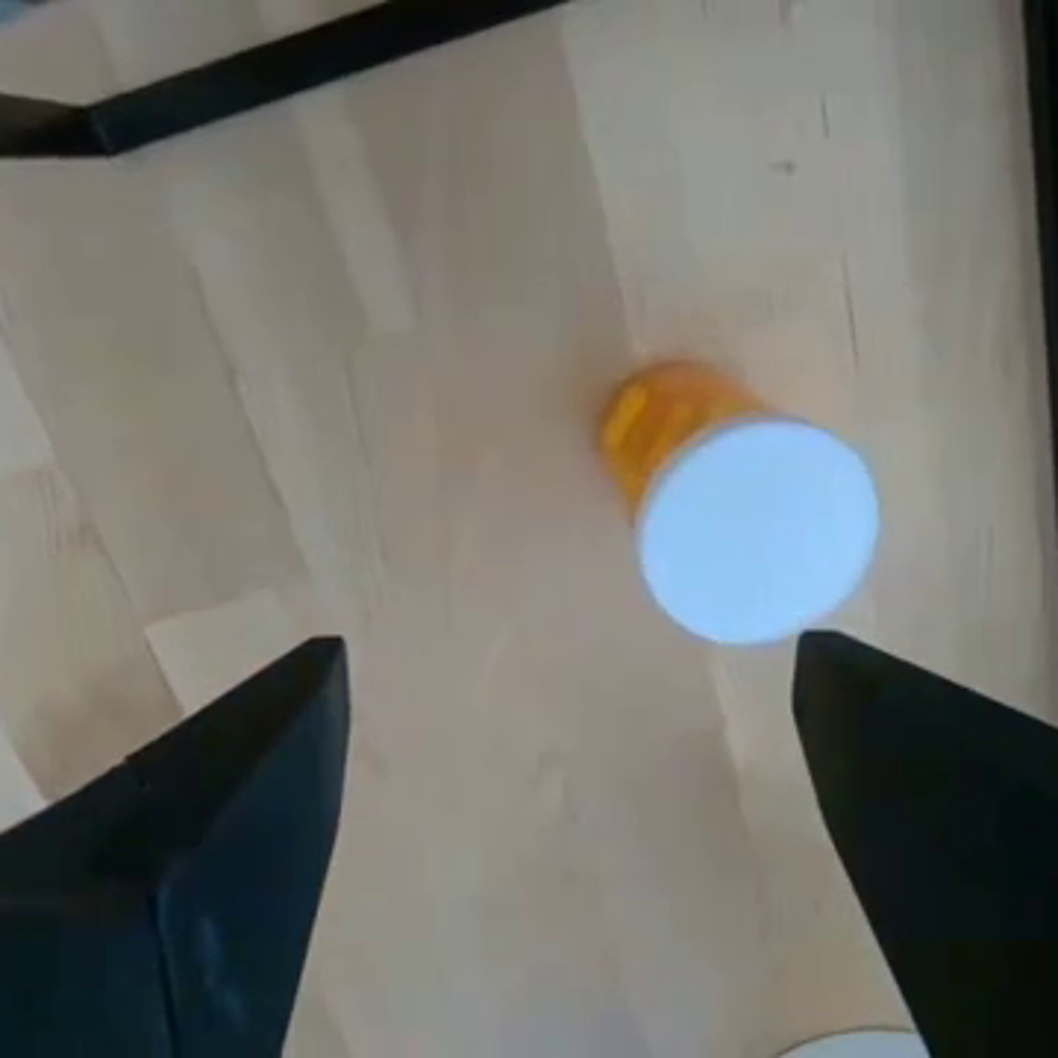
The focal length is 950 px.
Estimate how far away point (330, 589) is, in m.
0.237
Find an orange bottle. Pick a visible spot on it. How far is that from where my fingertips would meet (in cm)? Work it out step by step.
Where the fingertips would meet: at (560, 689), depth: about 10.9 cm
Orange bottle: at (733, 506), depth: about 17.3 cm
Forward = object depth - fingertip depth = 17.3 - 10.9 = 6.4 cm
Right of the fingertips: about 3.8 cm
Down from the fingertips: about -2.2 cm
Total distance = sqrt(forward^2 + right^2 + down^2) = sqrt(6.4^2 + 3.8^2 + (-2.2)^2) = 7.8 cm
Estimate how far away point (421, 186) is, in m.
0.206
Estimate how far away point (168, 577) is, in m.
0.235
